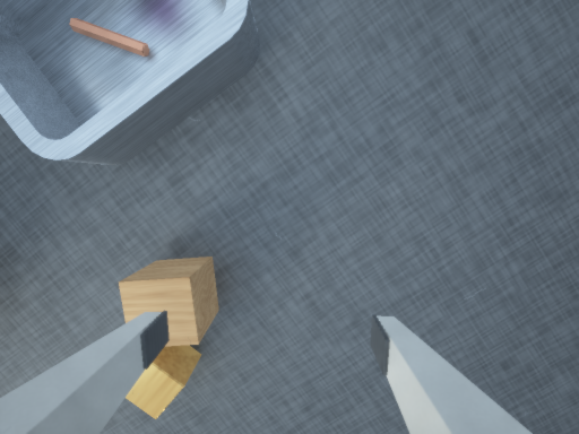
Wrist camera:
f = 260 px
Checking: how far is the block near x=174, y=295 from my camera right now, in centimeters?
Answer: Roughly 10.9 centimeters.
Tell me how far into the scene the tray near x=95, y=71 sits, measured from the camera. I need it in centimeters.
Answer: Around 12.3 centimeters.
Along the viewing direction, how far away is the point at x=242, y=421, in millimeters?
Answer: 150 millimeters from the camera.
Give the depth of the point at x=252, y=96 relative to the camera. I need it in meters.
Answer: Depth: 0.126 meters.
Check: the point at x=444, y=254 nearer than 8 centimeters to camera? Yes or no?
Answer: no
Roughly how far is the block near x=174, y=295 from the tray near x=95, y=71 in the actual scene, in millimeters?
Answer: Around 111 millimeters, point to point.
